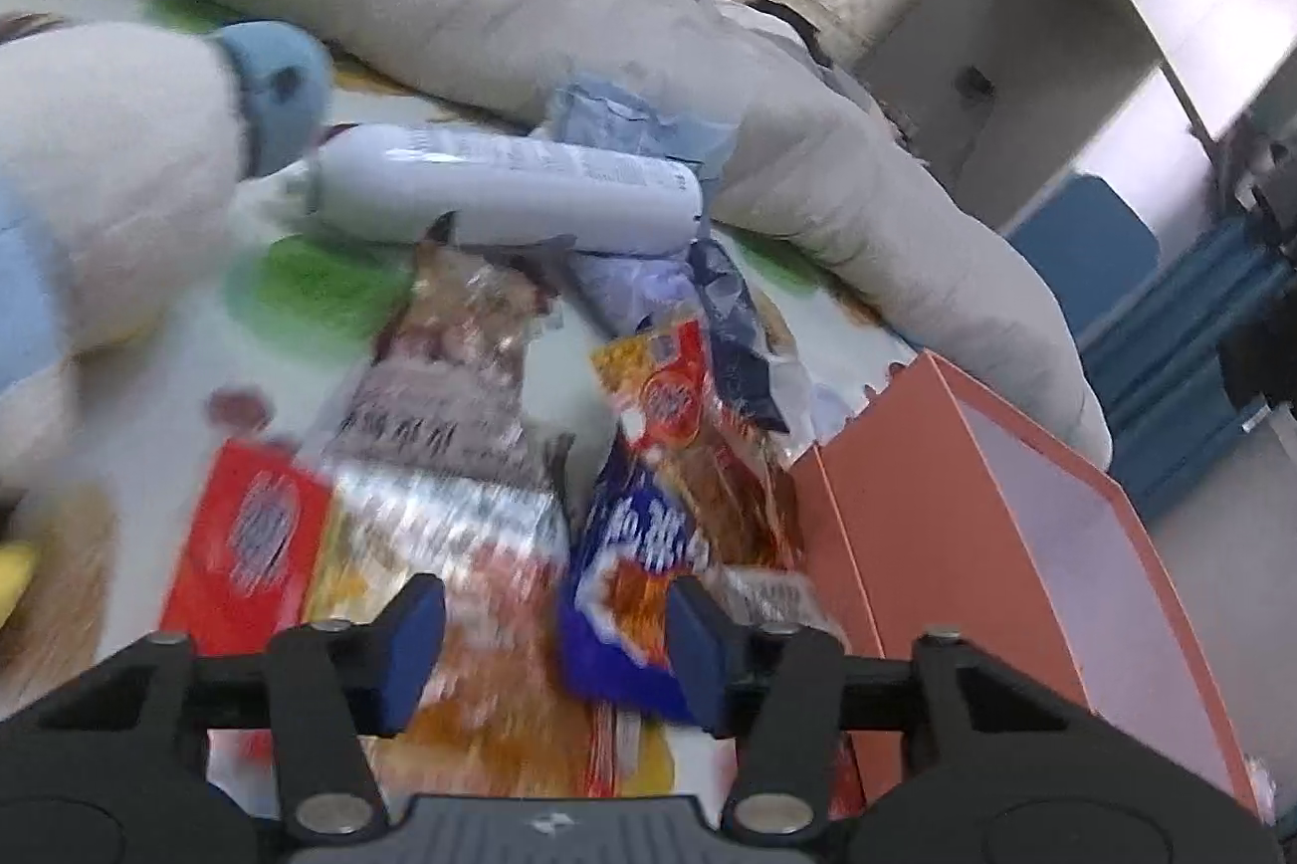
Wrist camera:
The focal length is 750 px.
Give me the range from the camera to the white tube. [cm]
31.7
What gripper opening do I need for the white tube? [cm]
5.5
